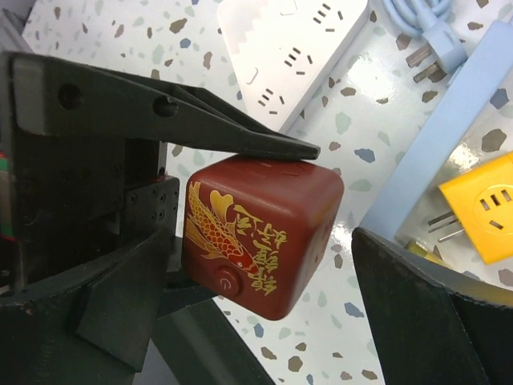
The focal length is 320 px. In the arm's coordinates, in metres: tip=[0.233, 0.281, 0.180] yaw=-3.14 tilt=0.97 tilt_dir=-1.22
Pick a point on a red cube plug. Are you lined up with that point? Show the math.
Red cube plug: pixel (260, 216)
Spot straight below the gripper: (259, 235)
Error right in the image ≈ 0.014 m
Error up in the image ≈ 0.010 m
Image right, in the arm's axes = (cos(yaw), sin(yaw)) = (cos(-3.14), sin(-3.14)) = (-1.000, -0.002)
Image up, in the arm's axes = (-sin(yaw), cos(yaw)) = (0.002, -1.000)
Move = error right · image right + error up · image up = 0.014 · (-1.000, -0.002) + 0.010 · (0.002, -1.000) = (-0.014, -0.010) m
Goal = tip + move = (0.233, 0.281) + (-0.014, -0.010) = (0.219, 0.271) m
Distance to move = √((-0.014)² + (-0.010)²) = 0.017 m
Lined up (within 0.02 m)? 0.017 < 0.02, so yes
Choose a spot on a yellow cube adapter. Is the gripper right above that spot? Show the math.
Yellow cube adapter: pixel (479, 196)
Spot straight below the gripper: (259, 235)
Error right in the image ≈ 0.103 m
Error up in the image ≈ 0.019 m
Image right, in the arm's axes = (cos(yaw), sin(yaw)) = (cos(-3.14), sin(-3.14)) = (-1.000, -0.002)
Image up, in the arm's axes = (-sin(yaw), cos(yaw)) = (0.002, -1.000)
Move = error right · image right + error up · image up = 0.103 · (-1.000, -0.002) + 0.019 · (0.002, -1.000) = (-0.103, -0.019) m
Goal = tip + move = (0.233, 0.281) + (-0.103, -0.019) = (0.130, 0.262) m
Distance to move = √((-0.103)² + (-0.019)²) = 0.105 m
Lined up (within 0.02 m)? 0.105 ≥ 0.02, so no
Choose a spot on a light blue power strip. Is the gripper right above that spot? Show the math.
Light blue power strip: pixel (478, 80)
Spot straight below the gripper: (259, 235)
Error right in the image ≈ 0.104 m
Error up in the image ≈ 0.098 m
Image right, in the arm's axes = (cos(yaw), sin(yaw)) = (cos(-3.14), sin(-3.14)) = (-1.000, -0.002)
Image up, in the arm's axes = (-sin(yaw), cos(yaw)) = (0.002, -1.000)
Move = error right · image right + error up · image up = 0.104 · (-1.000, -0.002) + 0.098 · (0.002, -1.000) = (-0.104, -0.098) m
Goal = tip + move = (0.233, 0.281) + (-0.104, -0.098) = (0.129, 0.183) m
Distance to move = √((-0.104)² + (-0.098)²) = 0.143 m
Lined up (within 0.02 m)? 0.143 ≥ 0.02, so no
